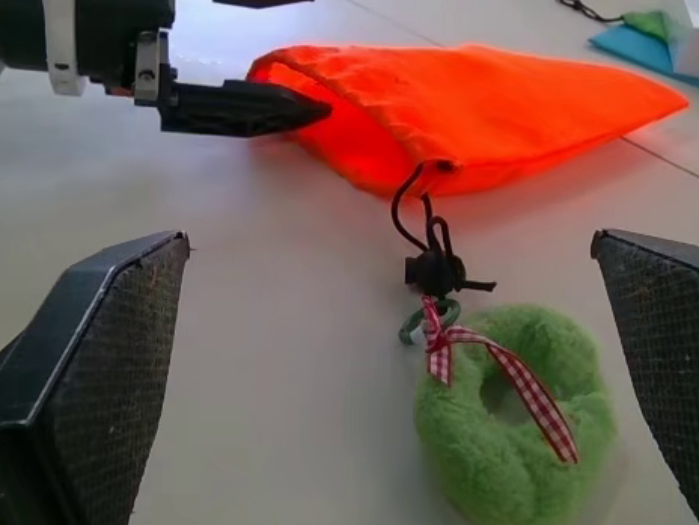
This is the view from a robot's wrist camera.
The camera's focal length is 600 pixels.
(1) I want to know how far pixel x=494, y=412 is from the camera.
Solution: 16.5 cm
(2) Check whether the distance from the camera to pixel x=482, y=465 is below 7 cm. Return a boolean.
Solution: False
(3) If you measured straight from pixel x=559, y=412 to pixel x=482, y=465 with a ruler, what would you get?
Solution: 2.6 cm
